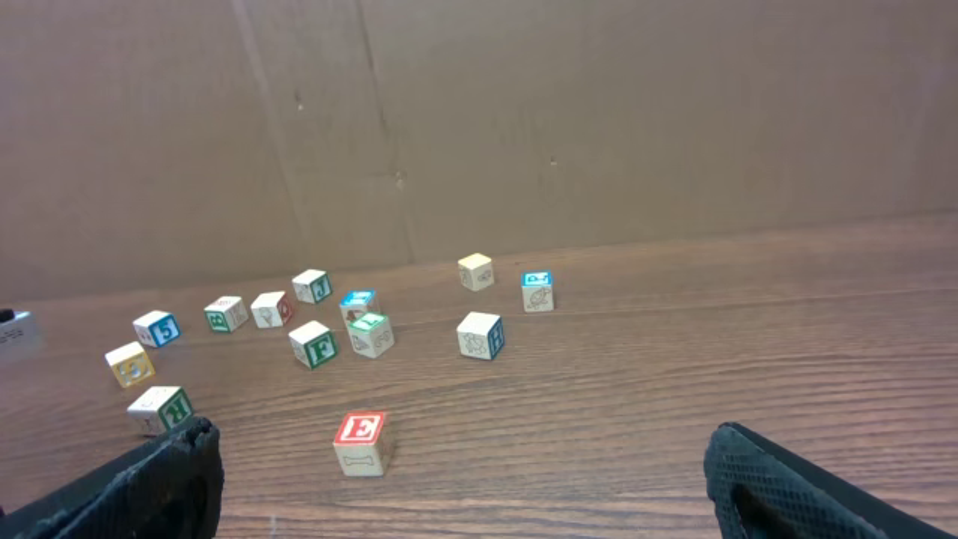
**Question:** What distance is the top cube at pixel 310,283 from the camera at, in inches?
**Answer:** 22.5

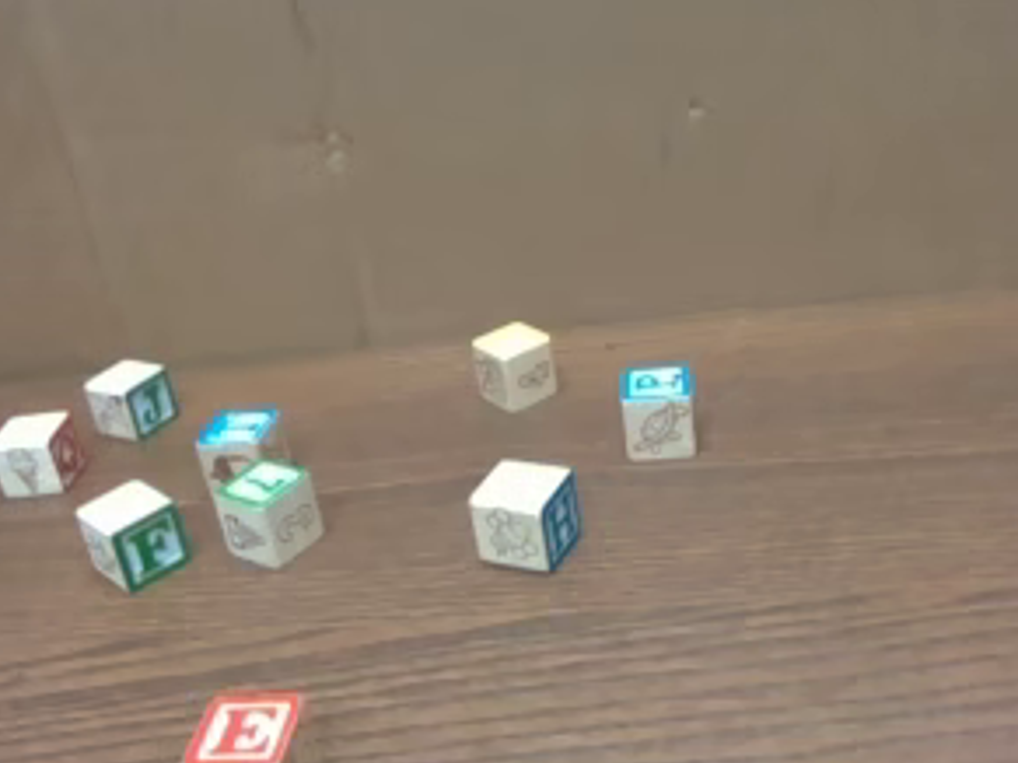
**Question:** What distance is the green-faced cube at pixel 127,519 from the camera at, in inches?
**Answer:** 17.9

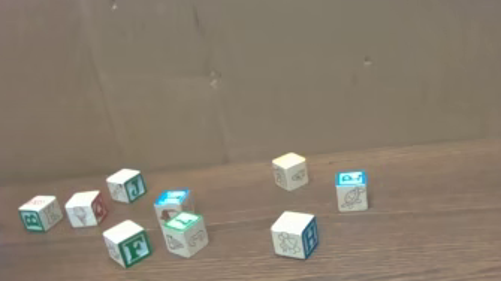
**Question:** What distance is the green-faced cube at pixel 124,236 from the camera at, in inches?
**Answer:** 17.9

